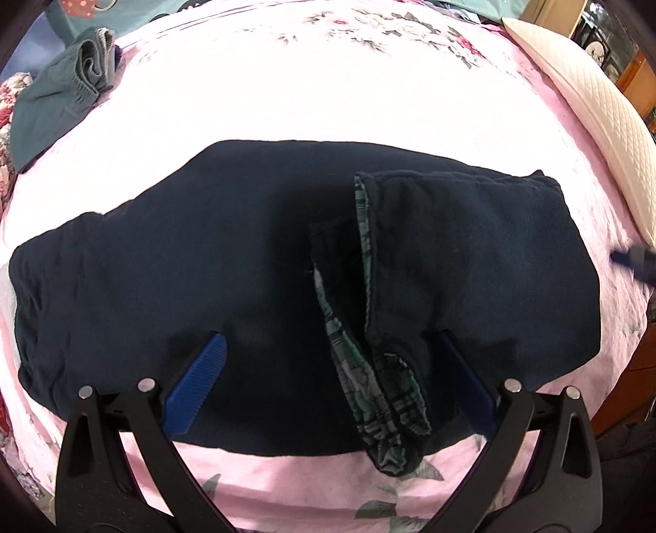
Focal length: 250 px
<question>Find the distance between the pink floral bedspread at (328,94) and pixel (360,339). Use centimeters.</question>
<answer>20.5</answer>
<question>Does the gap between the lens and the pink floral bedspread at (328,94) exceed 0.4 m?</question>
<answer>No.</answer>
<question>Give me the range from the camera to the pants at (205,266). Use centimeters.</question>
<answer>11.9</answer>
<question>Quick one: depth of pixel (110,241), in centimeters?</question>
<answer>11.5</answer>
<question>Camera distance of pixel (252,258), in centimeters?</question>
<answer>12.0</answer>
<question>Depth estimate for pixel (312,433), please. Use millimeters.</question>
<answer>102</answer>
